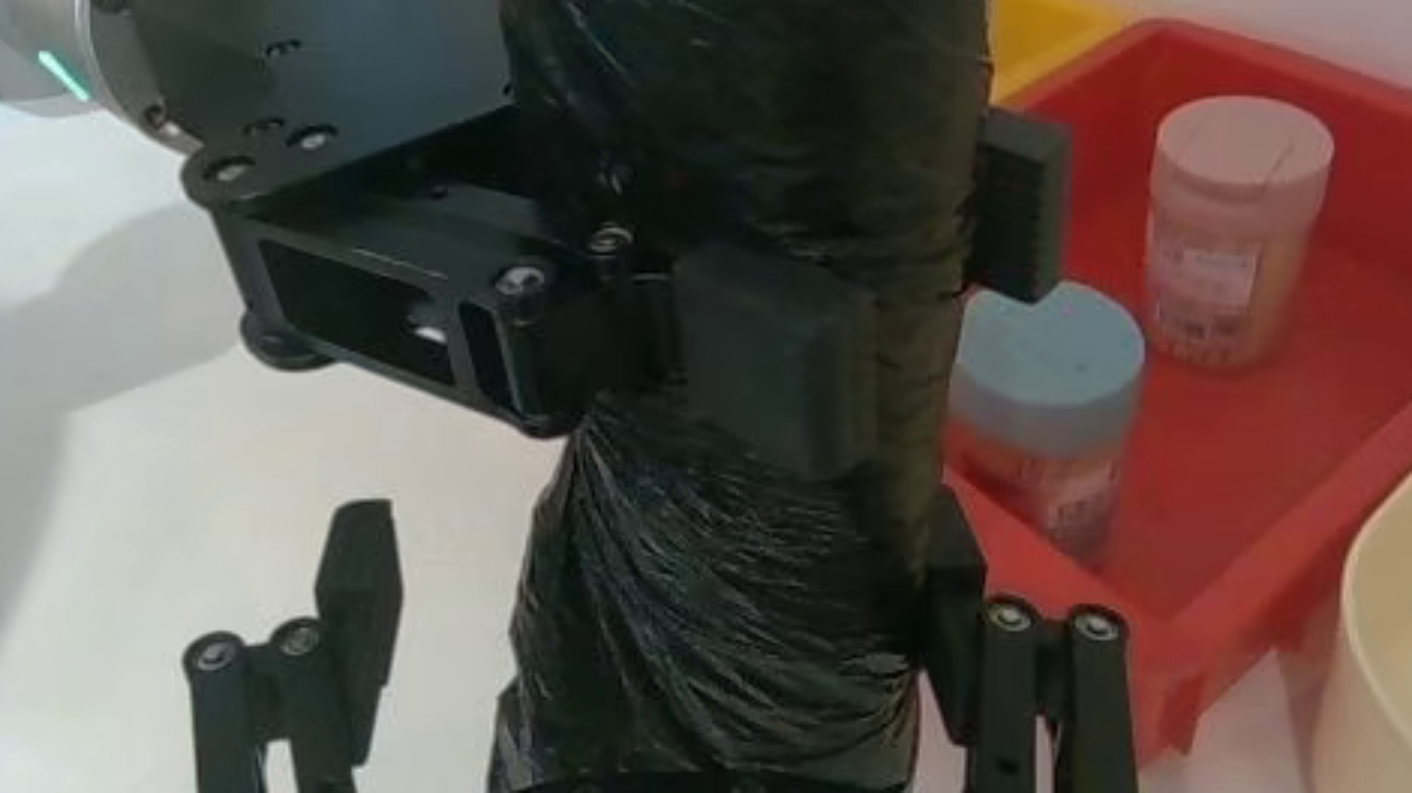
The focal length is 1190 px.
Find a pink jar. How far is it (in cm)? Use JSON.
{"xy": [1242, 163], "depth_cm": 35.7}
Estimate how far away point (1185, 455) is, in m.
0.375
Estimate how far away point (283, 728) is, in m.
0.143
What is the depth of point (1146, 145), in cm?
47.0
